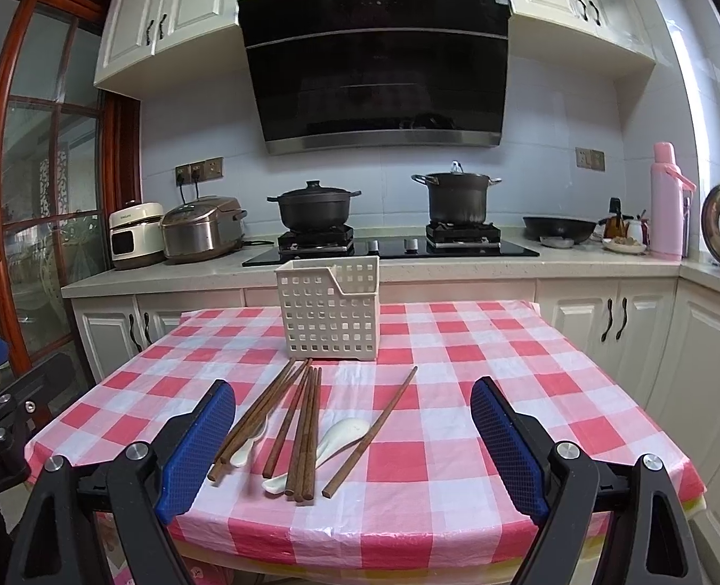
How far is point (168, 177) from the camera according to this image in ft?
4.233

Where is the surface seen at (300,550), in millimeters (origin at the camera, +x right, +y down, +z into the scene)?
(-47, 211, 205)

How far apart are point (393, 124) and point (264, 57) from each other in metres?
0.524

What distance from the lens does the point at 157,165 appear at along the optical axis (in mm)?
1276

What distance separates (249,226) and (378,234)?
1.806 feet

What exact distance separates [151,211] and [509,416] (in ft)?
4.362

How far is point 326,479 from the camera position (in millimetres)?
265

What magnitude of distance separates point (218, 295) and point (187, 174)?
0.835 metres

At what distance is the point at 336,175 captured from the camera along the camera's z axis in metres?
1.256

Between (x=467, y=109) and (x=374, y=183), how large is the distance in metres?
0.470

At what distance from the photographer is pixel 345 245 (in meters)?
0.958

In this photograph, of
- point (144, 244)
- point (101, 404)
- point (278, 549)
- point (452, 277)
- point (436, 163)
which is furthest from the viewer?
point (436, 163)

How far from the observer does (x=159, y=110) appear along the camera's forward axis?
1.197 m

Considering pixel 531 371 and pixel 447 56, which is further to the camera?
pixel 447 56

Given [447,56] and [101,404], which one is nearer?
[101,404]

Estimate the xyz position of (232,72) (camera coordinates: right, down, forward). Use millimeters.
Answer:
(-558, -977, 1141)

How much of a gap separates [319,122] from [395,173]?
36.1 centimetres

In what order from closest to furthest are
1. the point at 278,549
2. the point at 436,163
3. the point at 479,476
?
the point at 278,549 < the point at 479,476 < the point at 436,163

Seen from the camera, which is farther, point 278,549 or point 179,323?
point 179,323

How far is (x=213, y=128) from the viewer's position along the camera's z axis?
4.003 ft

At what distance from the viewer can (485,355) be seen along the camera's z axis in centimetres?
48.3

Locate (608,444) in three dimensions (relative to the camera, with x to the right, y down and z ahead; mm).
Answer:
(264, 159, 246)

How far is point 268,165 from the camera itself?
4.130 feet
